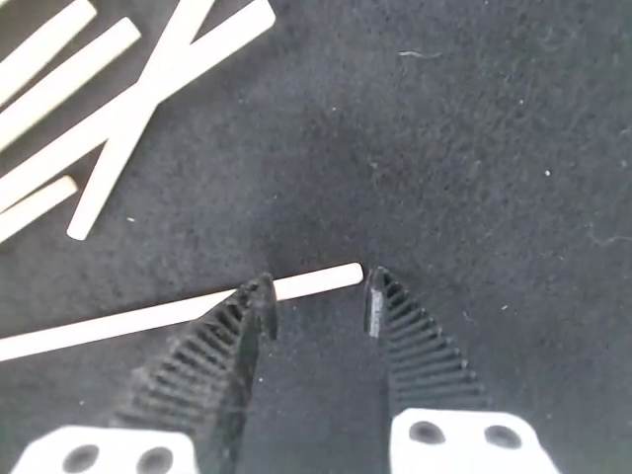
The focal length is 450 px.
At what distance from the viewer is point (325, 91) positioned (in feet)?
0.430

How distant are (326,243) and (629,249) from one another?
0.101 meters

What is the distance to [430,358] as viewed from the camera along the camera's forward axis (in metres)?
0.097

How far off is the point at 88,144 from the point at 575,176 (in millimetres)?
148

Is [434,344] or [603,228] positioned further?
[603,228]

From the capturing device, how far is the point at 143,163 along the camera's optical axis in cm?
13.6

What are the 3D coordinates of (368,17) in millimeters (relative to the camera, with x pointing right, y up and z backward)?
(16, 59, -125)

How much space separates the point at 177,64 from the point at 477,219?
102mm

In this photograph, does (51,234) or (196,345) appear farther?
(51,234)

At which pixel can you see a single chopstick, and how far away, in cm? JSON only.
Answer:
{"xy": [316, 282], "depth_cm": 15.0}

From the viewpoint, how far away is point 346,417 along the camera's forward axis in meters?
0.170

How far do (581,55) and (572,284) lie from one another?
74 millimetres

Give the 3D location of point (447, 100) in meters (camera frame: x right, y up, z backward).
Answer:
(0.041, 0.039, -0.133)

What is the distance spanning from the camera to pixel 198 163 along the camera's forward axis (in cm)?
13.7

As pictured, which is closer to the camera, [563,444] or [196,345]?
[196,345]

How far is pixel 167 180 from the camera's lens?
138 mm

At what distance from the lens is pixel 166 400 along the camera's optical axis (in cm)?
8.5

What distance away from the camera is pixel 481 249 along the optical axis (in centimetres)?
14.8
